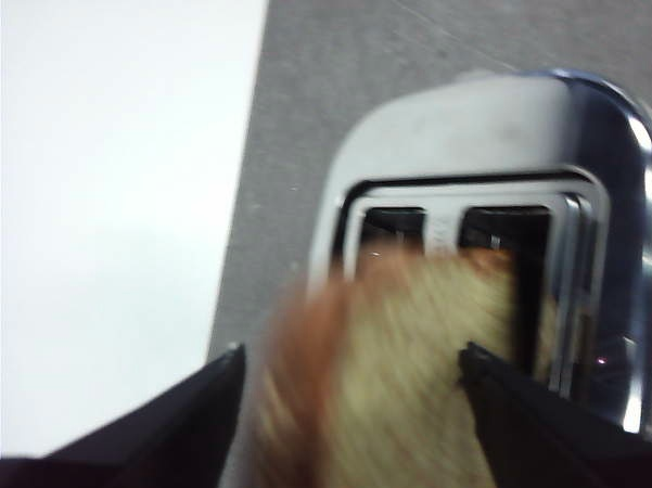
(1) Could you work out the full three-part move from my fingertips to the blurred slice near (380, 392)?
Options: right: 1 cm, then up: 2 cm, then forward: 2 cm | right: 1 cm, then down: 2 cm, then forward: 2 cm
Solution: right: 1 cm, then down: 2 cm, then forward: 2 cm
